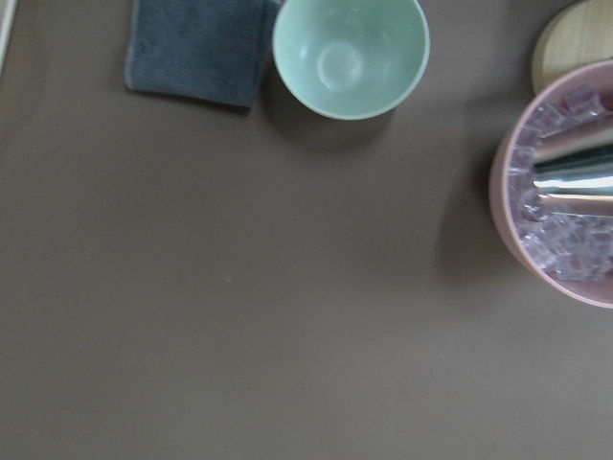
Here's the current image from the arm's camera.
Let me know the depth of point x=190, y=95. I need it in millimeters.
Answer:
447mm
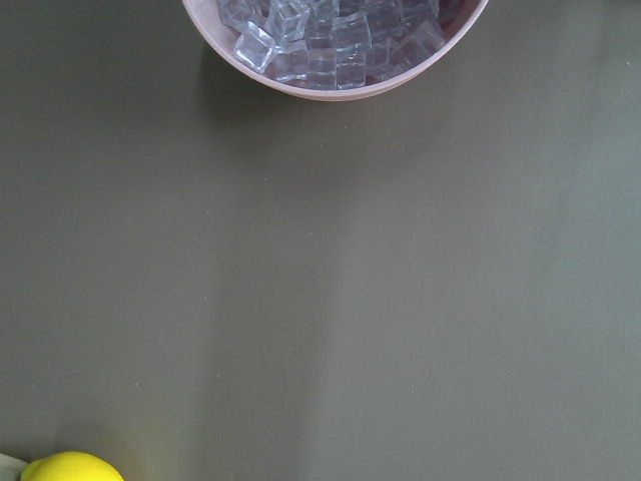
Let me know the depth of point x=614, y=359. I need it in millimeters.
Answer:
348mm
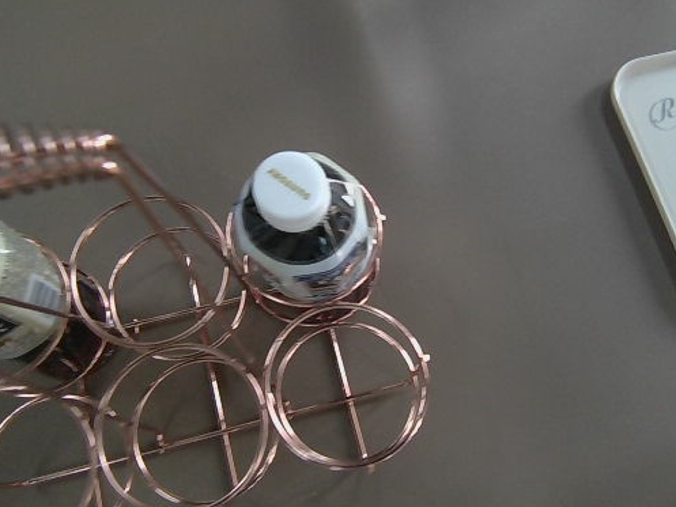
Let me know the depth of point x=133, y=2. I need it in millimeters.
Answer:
539mm
